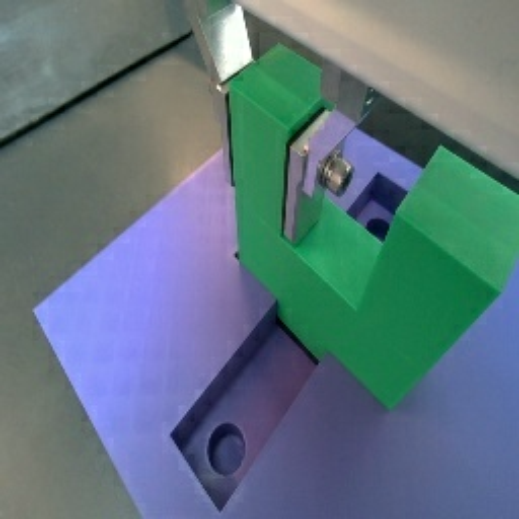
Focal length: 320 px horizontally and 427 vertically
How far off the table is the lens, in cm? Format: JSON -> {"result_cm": 20.4}
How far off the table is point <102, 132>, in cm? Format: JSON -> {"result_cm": 0.0}
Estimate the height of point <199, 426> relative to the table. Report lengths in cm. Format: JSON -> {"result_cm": 3.4}
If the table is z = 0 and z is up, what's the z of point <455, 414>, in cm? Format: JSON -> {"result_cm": 5.4}
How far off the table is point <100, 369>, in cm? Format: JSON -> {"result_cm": 5.4}
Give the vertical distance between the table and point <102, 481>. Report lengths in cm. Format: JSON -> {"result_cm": 0.0}
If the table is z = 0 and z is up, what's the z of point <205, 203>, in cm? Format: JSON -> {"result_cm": 5.3}
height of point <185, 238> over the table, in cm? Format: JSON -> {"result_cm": 5.3}
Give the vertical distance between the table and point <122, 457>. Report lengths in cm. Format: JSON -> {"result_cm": 5.4}
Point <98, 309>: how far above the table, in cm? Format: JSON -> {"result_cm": 5.4}
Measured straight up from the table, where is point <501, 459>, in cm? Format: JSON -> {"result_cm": 5.5}
